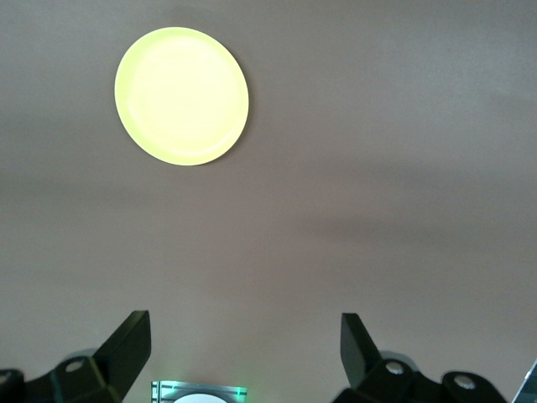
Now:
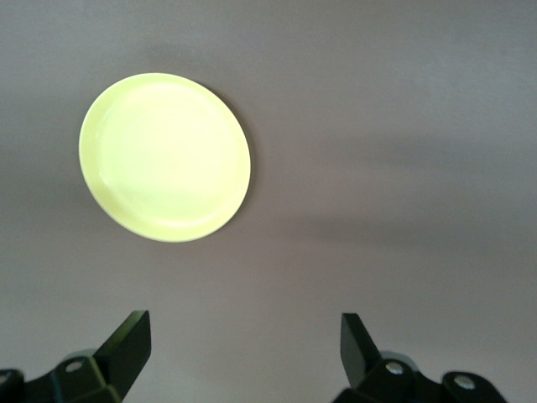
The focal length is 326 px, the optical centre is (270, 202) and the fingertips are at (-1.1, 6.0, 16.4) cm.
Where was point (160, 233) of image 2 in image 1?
[171, 159]
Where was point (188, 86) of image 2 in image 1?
[204, 40]
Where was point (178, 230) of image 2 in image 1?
[185, 158]
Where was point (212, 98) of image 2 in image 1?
[221, 50]
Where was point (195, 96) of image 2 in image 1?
[209, 48]
